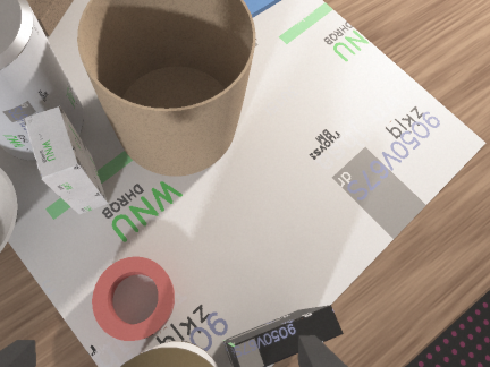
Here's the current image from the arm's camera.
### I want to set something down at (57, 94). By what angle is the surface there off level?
90°.

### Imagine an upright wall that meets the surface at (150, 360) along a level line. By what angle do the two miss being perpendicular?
58°.

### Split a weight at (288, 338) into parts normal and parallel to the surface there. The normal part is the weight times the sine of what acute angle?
90°.

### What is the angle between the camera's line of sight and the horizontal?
72°.

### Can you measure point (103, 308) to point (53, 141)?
11 centimeters.

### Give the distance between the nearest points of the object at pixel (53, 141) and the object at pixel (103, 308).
4 centimeters.

